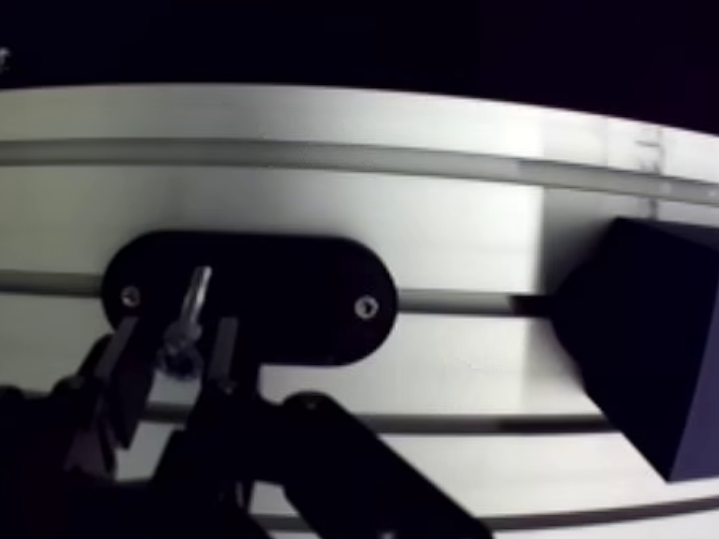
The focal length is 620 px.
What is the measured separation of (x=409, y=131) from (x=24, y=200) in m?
0.142

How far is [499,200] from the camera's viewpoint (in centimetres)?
21.8

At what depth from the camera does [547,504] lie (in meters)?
0.251

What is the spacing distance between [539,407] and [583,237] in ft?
0.230

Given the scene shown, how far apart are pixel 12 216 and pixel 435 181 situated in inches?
6.17

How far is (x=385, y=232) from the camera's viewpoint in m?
0.218

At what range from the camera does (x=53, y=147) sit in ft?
0.672

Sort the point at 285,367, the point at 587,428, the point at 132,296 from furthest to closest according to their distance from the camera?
1. the point at 587,428
2. the point at 285,367
3. the point at 132,296

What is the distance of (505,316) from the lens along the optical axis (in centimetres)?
23.1

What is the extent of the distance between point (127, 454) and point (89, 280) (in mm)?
73

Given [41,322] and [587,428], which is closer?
[41,322]

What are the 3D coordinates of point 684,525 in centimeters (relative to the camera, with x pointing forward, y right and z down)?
(26.4, 17.0, 12.8)

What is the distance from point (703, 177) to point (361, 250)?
0.477ft

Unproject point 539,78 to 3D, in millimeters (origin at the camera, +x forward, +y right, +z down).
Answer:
(212, 67, -70)

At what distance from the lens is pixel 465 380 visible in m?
0.233

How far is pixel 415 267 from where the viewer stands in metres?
0.221

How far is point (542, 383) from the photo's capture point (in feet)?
0.776

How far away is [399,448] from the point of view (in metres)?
0.239

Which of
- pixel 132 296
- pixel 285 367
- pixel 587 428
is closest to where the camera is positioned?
pixel 132 296

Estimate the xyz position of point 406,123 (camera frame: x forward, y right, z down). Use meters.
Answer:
(0.209, 0.017, -0.050)

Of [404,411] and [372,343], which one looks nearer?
[372,343]

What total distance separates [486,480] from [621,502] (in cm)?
7.3
